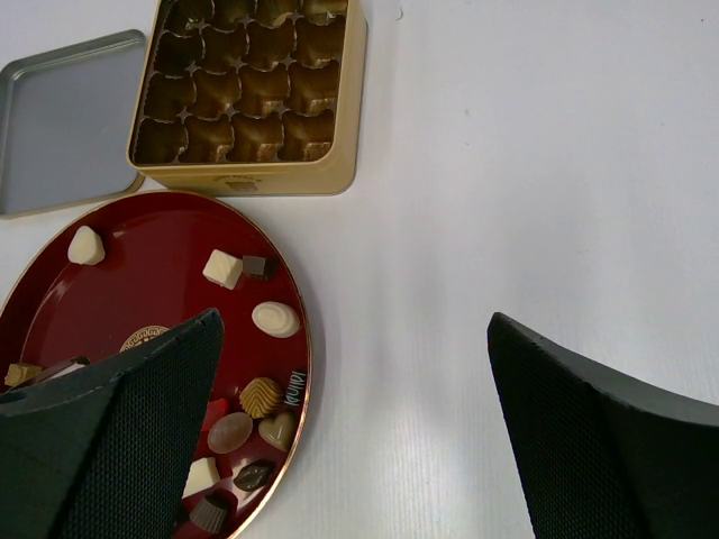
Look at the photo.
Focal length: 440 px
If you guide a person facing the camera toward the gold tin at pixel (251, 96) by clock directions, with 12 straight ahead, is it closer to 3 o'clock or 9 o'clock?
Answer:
3 o'clock
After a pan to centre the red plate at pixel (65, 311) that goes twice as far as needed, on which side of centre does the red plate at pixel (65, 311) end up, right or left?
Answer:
Right
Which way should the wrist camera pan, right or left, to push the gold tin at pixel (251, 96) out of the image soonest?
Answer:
Right
